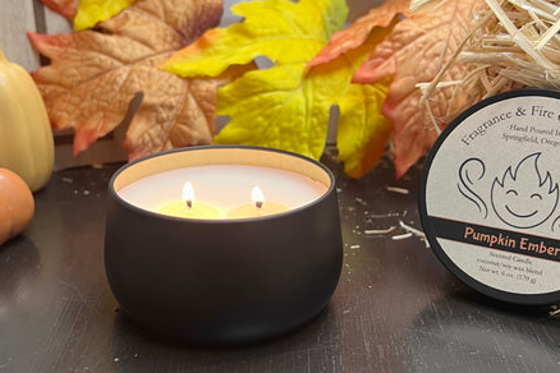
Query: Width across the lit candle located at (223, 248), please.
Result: 0.080 metres.
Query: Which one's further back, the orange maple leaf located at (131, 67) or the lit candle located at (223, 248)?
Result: The orange maple leaf.
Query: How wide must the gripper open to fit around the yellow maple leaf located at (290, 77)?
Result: 0.094 metres.
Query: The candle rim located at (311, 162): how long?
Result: 0.081 metres.
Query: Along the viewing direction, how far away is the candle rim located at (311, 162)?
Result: 0.421 metres.
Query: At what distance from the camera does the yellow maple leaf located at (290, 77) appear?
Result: 0.524 metres.
